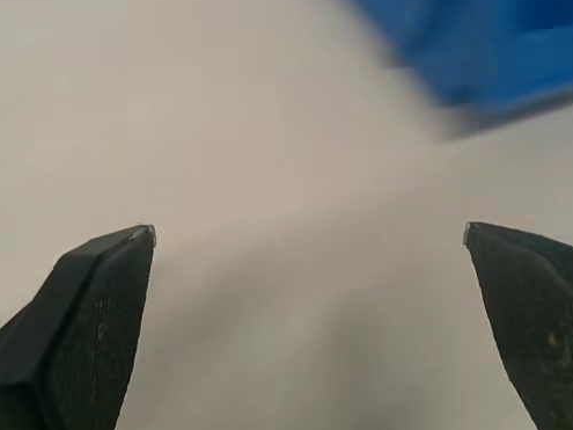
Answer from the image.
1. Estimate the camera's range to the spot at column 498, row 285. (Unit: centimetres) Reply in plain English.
Its depth is about 9.1 centimeters.
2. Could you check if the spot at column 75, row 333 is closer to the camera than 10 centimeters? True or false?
true
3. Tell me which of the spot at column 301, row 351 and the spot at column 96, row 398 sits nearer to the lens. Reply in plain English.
The spot at column 96, row 398 is closest.
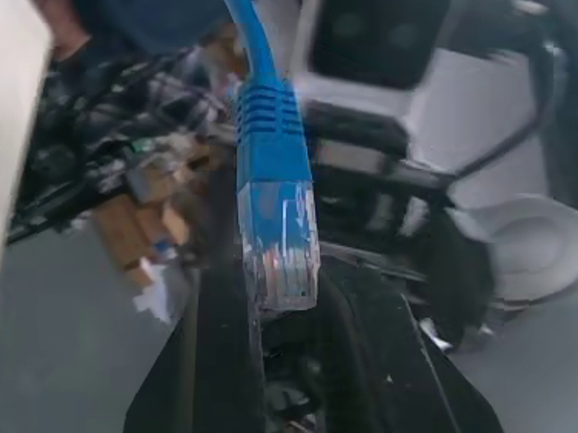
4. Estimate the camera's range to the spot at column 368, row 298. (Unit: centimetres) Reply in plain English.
Its depth is about 7.8 centimeters.
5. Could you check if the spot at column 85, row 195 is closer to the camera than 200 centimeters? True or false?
true
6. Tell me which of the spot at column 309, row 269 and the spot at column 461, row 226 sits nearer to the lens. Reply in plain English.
The spot at column 309, row 269 is closest.
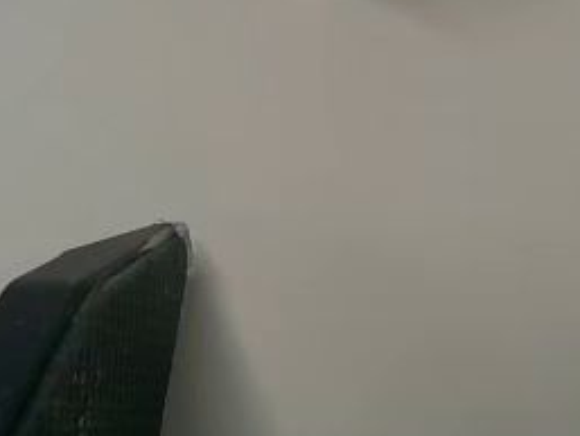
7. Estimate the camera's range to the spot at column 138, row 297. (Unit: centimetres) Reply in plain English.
Its depth is about 8.6 centimeters.
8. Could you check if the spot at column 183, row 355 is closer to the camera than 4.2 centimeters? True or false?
false
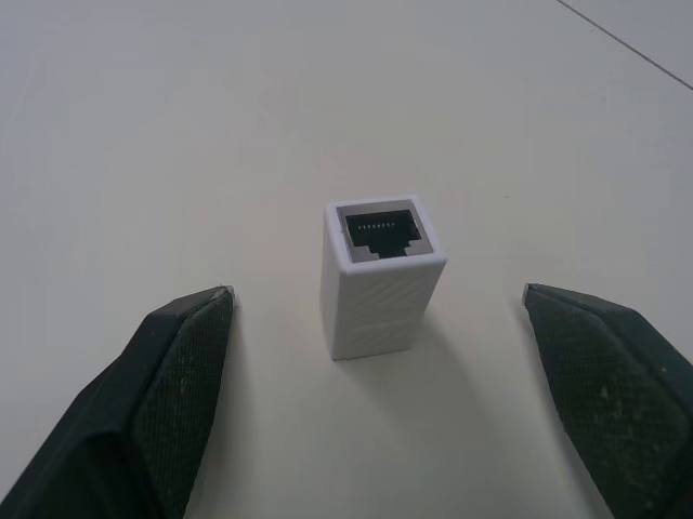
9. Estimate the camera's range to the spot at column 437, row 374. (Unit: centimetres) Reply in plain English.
Its depth is about 9.6 centimeters.
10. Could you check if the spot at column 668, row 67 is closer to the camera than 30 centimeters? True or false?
true
